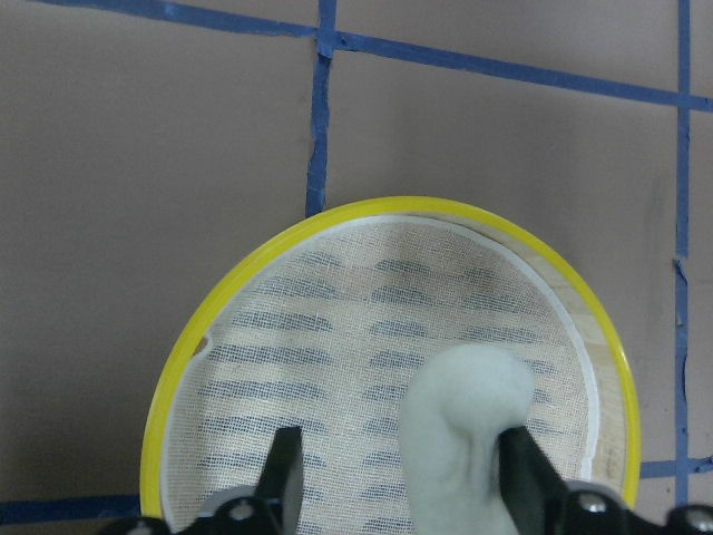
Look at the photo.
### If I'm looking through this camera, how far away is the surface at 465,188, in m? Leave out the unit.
0.295

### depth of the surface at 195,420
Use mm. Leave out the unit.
234

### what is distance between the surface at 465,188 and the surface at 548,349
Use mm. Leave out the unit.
99

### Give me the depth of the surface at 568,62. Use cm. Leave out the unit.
31.8

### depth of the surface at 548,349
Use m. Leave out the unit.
0.272

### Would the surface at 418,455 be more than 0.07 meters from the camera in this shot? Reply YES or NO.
YES

